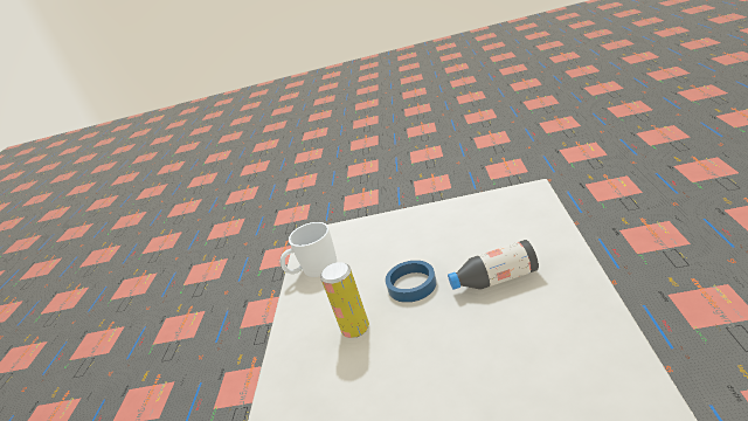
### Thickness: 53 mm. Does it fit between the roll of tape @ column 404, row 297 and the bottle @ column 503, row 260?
No

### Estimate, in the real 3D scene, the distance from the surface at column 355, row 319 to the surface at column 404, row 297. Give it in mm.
112 mm

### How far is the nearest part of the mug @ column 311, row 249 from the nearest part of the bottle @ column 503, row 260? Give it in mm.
270 mm

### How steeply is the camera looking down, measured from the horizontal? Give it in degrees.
29°

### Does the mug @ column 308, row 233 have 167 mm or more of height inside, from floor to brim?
No

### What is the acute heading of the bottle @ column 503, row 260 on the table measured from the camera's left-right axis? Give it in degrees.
12°

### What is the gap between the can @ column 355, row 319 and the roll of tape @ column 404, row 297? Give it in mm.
68 mm

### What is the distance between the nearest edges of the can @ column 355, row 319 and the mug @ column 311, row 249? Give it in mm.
163 mm

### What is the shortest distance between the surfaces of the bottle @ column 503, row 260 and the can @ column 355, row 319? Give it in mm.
162 mm

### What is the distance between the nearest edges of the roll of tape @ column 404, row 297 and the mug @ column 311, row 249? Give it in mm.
145 mm

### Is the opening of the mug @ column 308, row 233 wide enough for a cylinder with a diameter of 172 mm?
No

